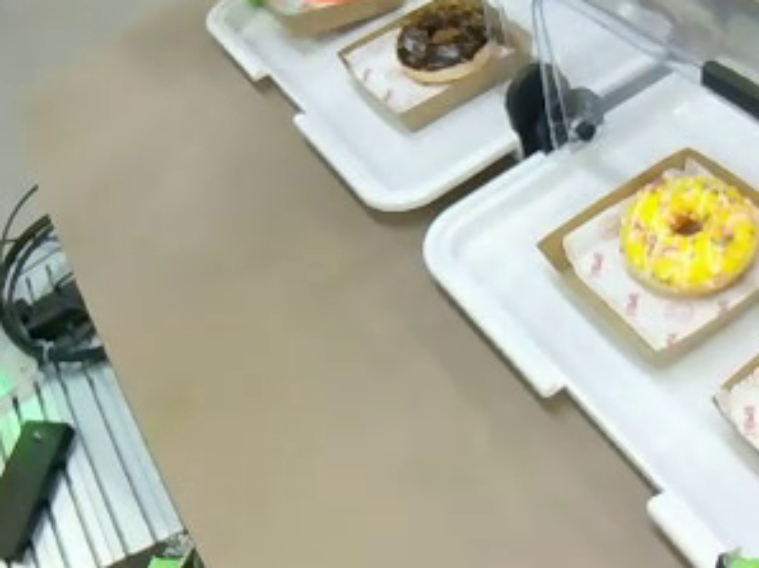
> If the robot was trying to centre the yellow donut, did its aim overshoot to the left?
yes
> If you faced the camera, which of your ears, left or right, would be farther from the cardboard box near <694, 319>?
right
